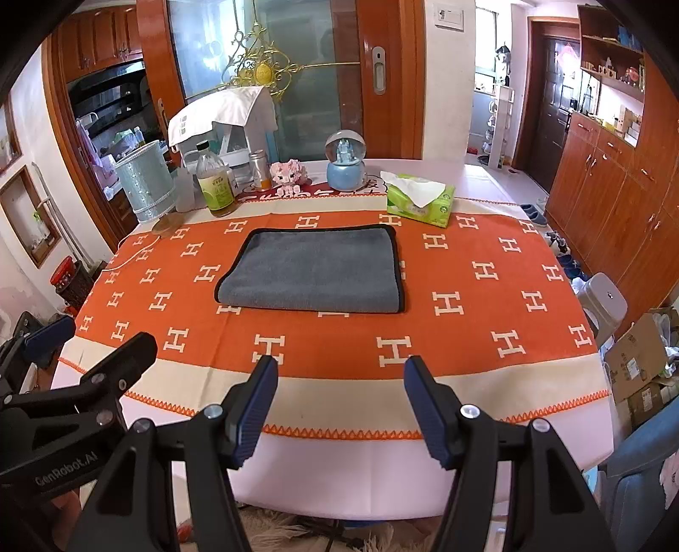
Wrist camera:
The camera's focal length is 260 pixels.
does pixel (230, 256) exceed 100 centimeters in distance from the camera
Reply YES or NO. NO.
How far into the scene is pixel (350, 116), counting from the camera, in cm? 70.6
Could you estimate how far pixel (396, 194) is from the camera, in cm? 49.3
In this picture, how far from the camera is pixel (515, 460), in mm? 61
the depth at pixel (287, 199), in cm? 61.7
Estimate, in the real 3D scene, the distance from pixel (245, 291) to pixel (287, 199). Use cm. 32.4
